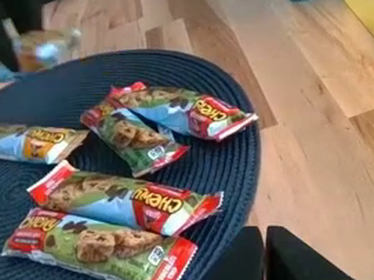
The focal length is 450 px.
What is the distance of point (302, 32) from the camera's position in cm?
40.4

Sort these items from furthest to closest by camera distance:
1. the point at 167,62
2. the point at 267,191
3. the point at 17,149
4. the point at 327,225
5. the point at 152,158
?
1. the point at 167,62
2. the point at 17,149
3. the point at 152,158
4. the point at 267,191
5. the point at 327,225

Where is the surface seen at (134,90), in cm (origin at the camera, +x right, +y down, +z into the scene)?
(-4.1, -3.9, 37.6)

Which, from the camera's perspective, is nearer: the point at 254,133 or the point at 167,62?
the point at 254,133

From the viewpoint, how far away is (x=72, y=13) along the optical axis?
2.009 feet

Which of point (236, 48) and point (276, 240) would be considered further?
point (236, 48)

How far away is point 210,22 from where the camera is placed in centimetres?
47.1

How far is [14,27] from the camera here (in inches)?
13.84

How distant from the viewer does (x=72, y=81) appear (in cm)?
46.5

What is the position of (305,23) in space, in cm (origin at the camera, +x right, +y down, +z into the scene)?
(10.5, -10.2, 41.3)

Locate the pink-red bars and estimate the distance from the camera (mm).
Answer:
(133,199), 276 mm

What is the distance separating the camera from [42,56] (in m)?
0.352

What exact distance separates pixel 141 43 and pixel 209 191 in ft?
0.789

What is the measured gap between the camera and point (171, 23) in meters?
0.495

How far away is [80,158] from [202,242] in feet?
0.467

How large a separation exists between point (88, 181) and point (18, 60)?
110mm

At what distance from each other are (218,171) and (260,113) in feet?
0.202

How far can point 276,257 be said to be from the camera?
0.287 ft
